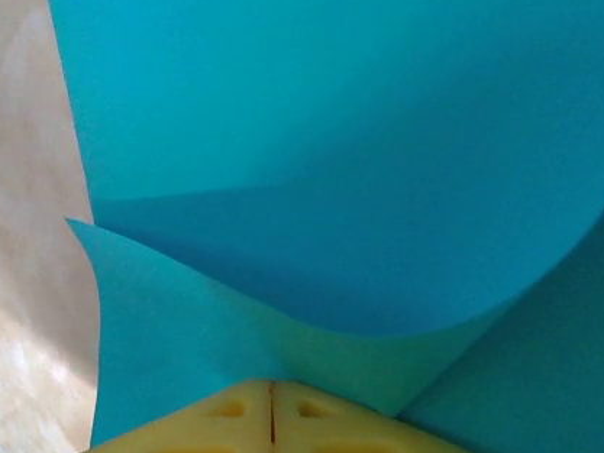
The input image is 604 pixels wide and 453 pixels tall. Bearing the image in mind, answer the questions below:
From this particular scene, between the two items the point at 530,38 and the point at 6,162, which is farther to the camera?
the point at 6,162

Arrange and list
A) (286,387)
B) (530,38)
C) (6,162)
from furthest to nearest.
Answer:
(6,162) → (286,387) → (530,38)

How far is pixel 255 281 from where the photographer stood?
8.9 cm

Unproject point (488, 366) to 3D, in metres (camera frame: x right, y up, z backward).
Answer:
(0.021, -0.016, -0.067)

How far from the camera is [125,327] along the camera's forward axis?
0.396 ft

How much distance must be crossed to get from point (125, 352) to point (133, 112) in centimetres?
5.6

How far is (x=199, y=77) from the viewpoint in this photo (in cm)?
8.3

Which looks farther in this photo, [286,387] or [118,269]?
[118,269]

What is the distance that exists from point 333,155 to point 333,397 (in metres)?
0.04

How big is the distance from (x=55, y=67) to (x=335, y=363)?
3.04 inches

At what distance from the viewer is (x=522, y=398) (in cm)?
6.6

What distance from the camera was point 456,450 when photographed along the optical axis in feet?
0.23

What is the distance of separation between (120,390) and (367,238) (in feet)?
0.28

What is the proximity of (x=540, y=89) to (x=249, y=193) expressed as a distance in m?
0.04

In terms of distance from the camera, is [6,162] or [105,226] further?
[6,162]

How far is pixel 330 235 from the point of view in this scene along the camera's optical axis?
77 millimetres

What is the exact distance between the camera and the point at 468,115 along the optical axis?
6.0cm

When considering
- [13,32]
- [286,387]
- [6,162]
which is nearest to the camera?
[286,387]

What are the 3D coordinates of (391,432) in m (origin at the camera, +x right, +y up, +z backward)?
(0.011, -0.026, -0.075)

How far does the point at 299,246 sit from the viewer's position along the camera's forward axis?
0.08m

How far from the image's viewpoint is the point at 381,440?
73 mm

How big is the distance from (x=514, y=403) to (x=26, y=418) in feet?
0.58

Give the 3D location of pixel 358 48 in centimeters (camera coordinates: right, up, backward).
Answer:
(0.6, 2.1, -6.5)
